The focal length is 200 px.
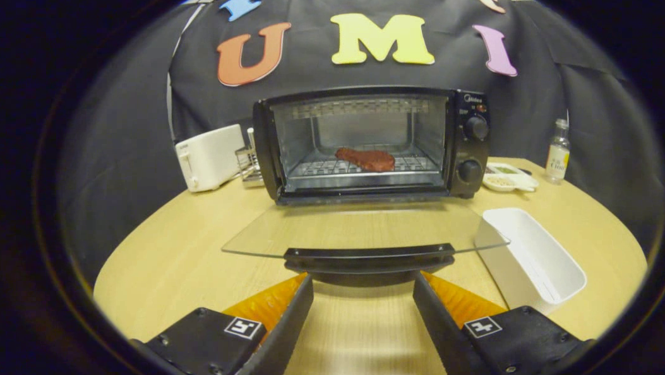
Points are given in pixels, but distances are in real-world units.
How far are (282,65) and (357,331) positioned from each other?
80.2cm

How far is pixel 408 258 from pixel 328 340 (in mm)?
105

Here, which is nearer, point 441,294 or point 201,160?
point 441,294

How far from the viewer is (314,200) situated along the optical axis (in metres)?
0.31

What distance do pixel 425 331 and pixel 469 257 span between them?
0.12 metres

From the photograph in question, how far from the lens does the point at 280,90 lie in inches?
24.26

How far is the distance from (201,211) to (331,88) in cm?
37.6

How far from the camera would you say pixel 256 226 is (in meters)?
0.30

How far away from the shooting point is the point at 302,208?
332 mm

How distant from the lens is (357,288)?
171 millimetres

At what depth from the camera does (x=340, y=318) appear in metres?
0.14

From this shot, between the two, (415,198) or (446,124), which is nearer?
(446,124)

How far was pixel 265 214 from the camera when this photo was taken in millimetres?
329

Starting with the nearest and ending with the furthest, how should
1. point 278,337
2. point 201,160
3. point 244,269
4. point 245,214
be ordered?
point 278,337 < point 244,269 < point 245,214 < point 201,160

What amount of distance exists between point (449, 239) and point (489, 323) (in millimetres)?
182

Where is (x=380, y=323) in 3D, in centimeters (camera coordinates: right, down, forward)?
(3.4, 12.9, 12.9)

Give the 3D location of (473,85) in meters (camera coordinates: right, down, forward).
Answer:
(0.482, -0.441, 0.510)

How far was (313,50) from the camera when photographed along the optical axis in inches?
21.57

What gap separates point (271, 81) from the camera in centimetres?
60.4

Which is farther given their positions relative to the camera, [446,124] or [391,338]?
[446,124]

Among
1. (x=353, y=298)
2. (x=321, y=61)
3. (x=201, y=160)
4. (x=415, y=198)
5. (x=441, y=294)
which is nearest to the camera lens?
(x=441, y=294)

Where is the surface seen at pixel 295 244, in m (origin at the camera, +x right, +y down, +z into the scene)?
(-0.048, 0.081, 0.247)

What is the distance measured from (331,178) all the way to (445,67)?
2.077 ft
